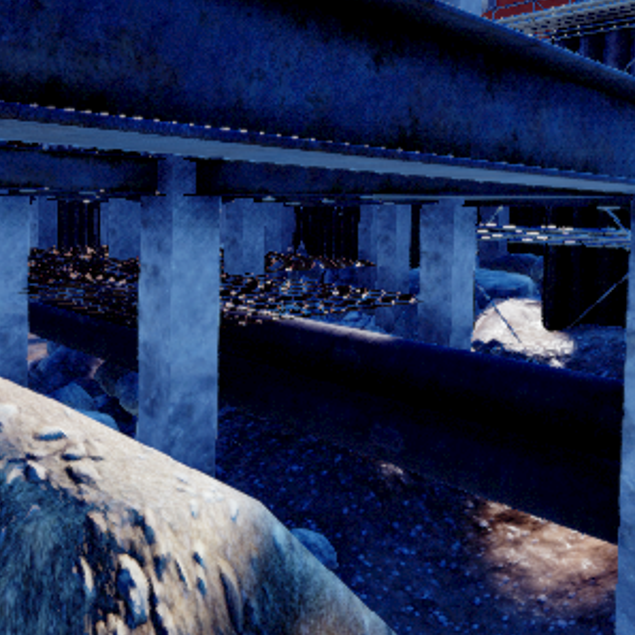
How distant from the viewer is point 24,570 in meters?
2.44

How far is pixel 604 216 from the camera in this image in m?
13.1

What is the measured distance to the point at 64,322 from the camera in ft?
43.4

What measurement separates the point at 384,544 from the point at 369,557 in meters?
0.27

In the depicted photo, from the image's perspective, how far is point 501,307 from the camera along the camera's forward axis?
50.2ft

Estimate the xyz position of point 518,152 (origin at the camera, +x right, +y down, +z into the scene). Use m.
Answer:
(0.63, -0.53, 2.13)

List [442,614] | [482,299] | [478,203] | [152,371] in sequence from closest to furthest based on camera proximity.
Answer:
[152,371], [442,614], [478,203], [482,299]

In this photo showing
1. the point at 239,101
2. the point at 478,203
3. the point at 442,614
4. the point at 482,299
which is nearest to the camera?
the point at 239,101

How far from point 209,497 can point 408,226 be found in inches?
598

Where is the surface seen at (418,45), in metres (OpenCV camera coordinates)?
(0.26, -0.71, 1.71)

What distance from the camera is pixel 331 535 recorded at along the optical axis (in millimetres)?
8817

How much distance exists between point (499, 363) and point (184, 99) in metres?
6.41

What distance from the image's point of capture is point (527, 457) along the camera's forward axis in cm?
665

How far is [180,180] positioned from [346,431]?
11.3ft

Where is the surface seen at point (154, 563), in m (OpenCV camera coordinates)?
(-0.63, 0.92, 2.74)

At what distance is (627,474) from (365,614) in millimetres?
1651

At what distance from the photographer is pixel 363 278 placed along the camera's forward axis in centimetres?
2480

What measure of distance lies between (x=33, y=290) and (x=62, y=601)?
877cm

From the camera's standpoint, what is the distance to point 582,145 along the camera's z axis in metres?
2.44

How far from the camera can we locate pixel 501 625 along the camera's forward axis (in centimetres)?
750

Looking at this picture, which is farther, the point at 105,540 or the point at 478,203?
the point at 478,203

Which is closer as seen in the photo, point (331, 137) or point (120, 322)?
point (331, 137)
